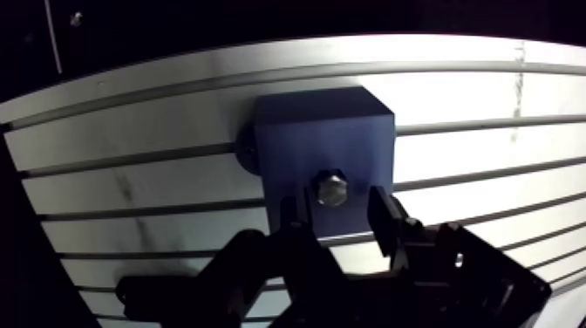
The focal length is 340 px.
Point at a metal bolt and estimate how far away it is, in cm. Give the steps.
Pixel: (332, 185)
Edges: (332, 173), (332, 206)
Span in pixels = 206 - 173 = 33 px
Actual span ≈ 1.8 cm
Distance from the camera = focal length × actual span / span in pixels = 340 × 1.8 / 33 = 18.5 cm
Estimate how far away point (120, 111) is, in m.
0.233
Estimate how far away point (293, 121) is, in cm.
17.2
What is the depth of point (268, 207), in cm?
18.8
